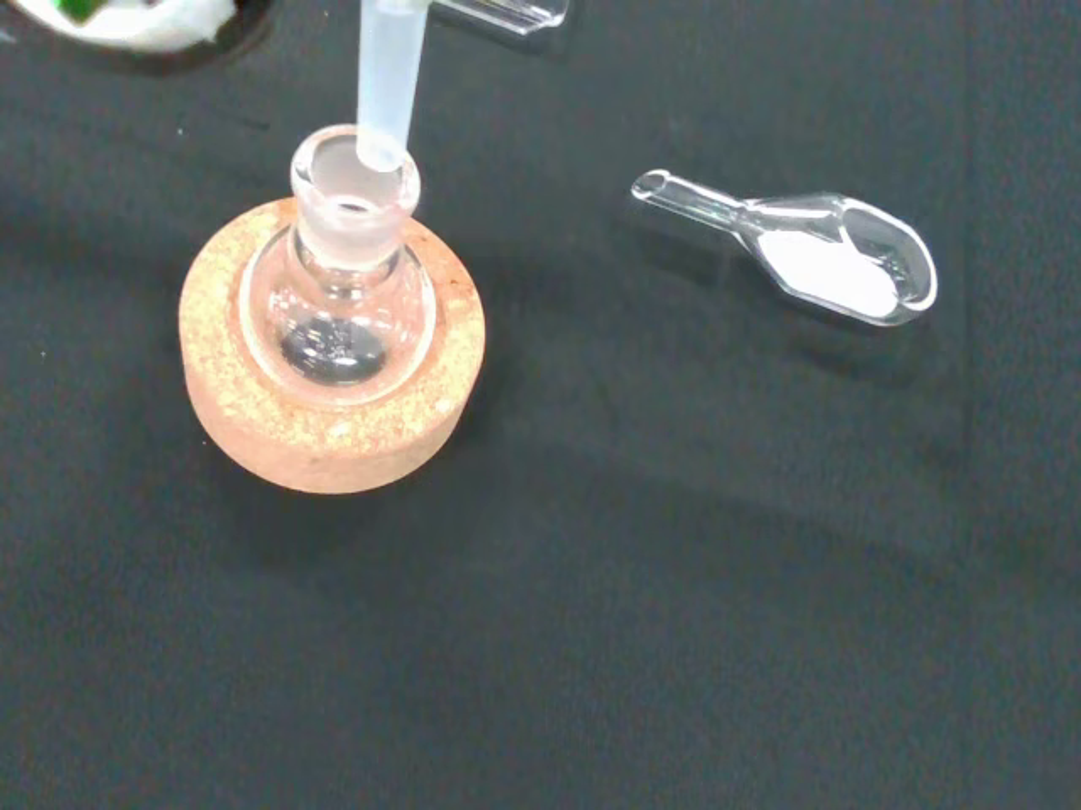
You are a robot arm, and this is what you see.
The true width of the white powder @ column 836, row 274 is 0.8 in.
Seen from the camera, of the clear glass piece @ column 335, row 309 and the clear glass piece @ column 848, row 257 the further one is the clear glass piece @ column 848, row 257.
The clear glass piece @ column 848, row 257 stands 1.0 in high.
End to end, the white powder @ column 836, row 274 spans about 1.9 in.
